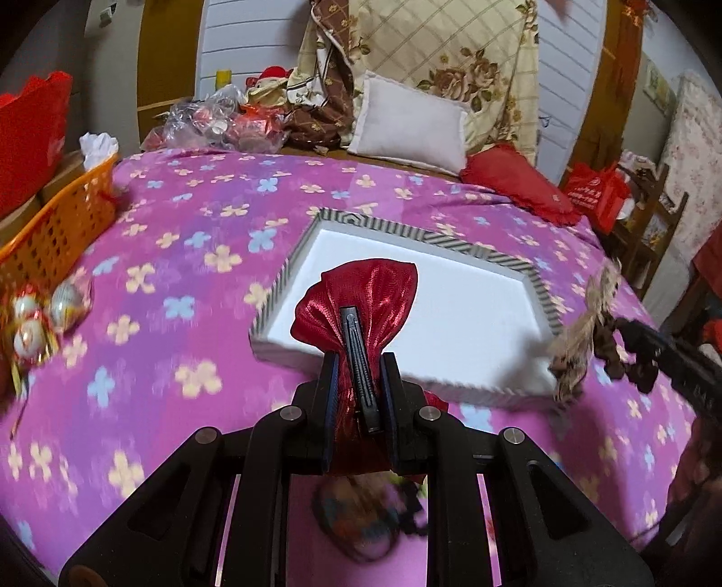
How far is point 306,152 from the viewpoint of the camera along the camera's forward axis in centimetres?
76.4

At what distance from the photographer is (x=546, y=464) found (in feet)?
0.159

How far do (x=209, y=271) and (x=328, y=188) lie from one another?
0.967 feet

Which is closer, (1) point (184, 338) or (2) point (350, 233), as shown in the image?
(1) point (184, 338)

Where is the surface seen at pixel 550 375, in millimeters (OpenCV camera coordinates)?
(228, 93, 260)

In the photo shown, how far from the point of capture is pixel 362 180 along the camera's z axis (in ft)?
1.796

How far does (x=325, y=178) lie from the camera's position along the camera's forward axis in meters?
0.531

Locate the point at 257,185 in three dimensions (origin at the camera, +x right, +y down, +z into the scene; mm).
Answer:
(-186, -206, 469)

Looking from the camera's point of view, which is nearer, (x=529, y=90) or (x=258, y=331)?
(x=258, y=331)

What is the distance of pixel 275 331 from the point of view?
0.250 meters

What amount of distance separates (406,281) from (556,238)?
0.667 m

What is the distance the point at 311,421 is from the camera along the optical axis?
0.074 metres

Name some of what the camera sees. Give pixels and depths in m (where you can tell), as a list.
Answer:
- striped-rim white tray (541, 294): 0.319 m
- orange plastic basket (53, 225)
- pink floral blanket (189, 235): 0.339 m
- shiny red satin hair bow (361, 294): 0.121 m

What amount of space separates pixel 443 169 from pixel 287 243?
693 mm

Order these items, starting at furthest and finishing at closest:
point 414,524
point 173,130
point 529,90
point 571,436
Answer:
1. point 529,90
2. point 173,130
3. point 571,436
4. point 414,524

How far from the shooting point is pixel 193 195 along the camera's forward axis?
16.52 inches

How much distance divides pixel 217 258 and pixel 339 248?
0.155m

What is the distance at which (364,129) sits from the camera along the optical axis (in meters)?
0.792
